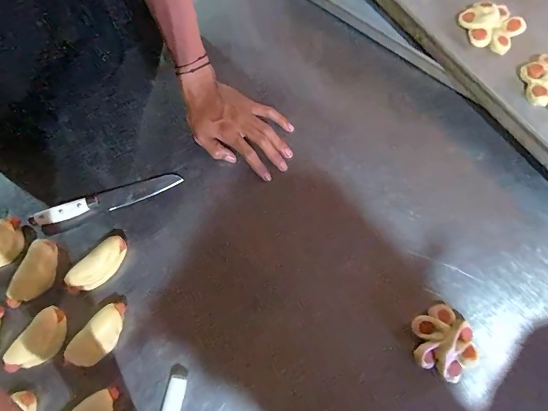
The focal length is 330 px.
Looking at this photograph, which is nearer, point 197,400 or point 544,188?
point 197,400

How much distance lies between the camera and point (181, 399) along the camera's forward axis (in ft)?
1.33

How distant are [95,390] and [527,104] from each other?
69.5 centimetres

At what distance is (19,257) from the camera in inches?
18.05

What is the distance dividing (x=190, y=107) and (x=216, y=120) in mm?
49

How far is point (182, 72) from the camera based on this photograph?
1.514ft

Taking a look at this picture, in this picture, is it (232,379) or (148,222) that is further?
(148,222)

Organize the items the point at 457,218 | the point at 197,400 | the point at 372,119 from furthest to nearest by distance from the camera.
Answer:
the point at 372,119, the point at 457,218, the point at 197,400

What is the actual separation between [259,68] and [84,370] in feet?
1.61

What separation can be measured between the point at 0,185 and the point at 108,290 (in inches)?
9.89

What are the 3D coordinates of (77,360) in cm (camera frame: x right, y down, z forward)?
(-24.3, 19.2, 40.7)

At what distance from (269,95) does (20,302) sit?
0.46 m

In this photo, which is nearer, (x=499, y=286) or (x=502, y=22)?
(x=499, y=286)

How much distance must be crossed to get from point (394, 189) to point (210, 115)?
289 mm

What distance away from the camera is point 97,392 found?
0.40 meters

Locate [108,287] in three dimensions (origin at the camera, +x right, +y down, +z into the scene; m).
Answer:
(-0.229, 0.113, 0.453)

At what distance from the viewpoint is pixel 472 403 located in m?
0.41

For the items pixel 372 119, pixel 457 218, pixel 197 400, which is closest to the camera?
pixel 197 400

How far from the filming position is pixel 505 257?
44.3 cm

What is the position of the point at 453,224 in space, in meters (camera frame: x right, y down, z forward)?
(0.252, 0.026, 0.461)

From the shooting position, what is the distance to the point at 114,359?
1.393 feet

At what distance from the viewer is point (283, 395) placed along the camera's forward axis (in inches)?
16.73

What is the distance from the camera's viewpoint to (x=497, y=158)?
0.49m
